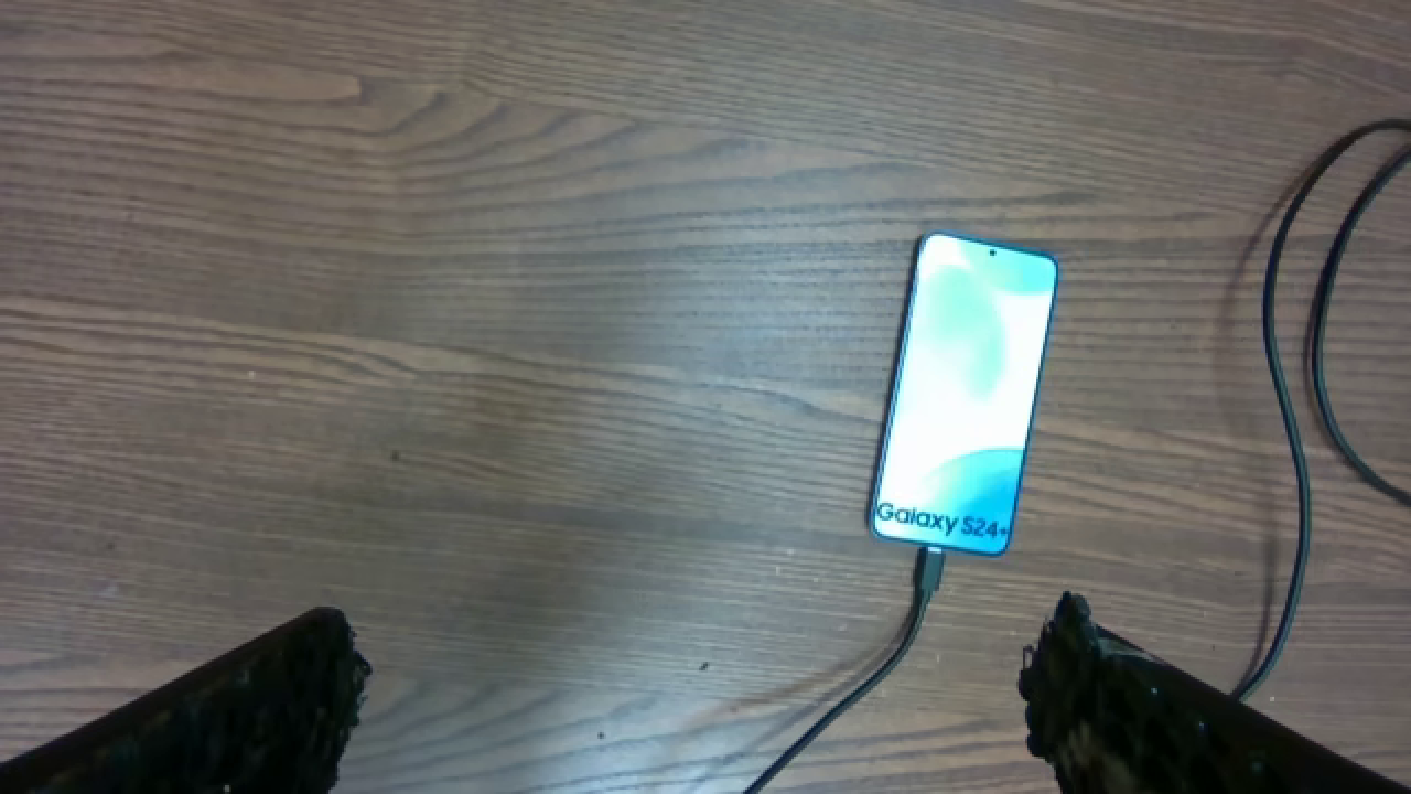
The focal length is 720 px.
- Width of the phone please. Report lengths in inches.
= 3
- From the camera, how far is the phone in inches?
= 14
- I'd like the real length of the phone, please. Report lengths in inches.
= 6
